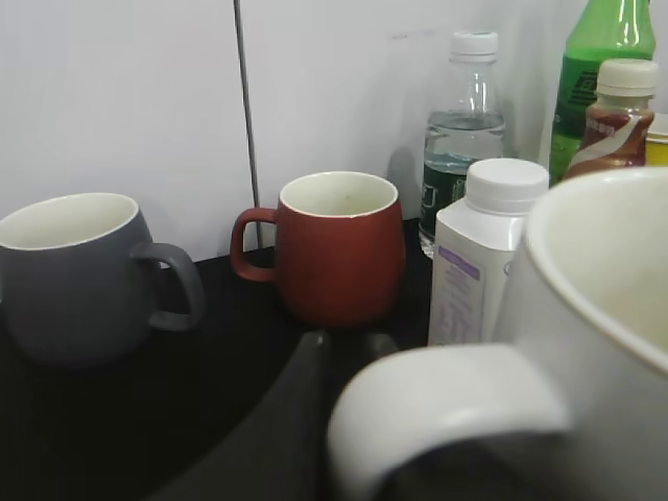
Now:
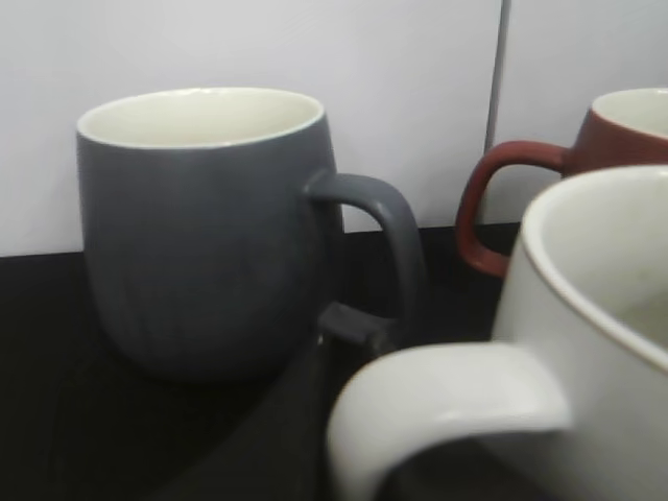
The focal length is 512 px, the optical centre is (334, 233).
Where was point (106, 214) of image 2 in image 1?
[20, 284]
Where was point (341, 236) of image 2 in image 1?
[159, 274]
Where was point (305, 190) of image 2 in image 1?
[131, 255]
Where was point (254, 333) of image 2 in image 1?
[113, 334]
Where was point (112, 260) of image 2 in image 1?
[25, 308]
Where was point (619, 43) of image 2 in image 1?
[319, 136]
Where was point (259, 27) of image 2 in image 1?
[93, 151]
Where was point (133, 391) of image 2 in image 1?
[45, 379]
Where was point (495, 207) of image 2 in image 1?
[267, 237]
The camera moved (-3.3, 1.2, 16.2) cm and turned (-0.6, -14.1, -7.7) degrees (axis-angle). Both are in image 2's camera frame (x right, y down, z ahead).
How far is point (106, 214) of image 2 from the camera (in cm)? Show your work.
Same point in image 1: (20, 284)
Lens distortion: small
Corrected for the turn = (20, 284) rotated by (0.6, 14.1, 7.7) degrees = (170, 243)
Parallax in x = 170 - 106 = 64 px
Pixels from centre = 170 - 334 = -164 px
Depth = (focal length · move right - pixels from centre · move ahead) / parallax = (512 · (-3.3) - (-164) · 16.2) / 64 = (-1689.6 - (-2656.8)) / 64 = 967.2 / 64 = 15.1 cm
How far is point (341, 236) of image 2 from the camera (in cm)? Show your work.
Same point in image 1: (159, 274)
Lens distortion: small
Corrected for the turn = (159, 274) rotated by (0.6, 14.1, 7.7) degrees = (288, 252)
Parallax in x = 288 - 341 = -53 px
Pixels from centre = 288 - 334 = -46 px
Depth = (focal length · move right - pixels from centre · move ahead) / parallax = (512 · (-3.3) - (-46) · 16.2) / (-53) = (-1689.6 - (-745.2)) / (-53) = -944.4 / (-53) = 17.8 cm
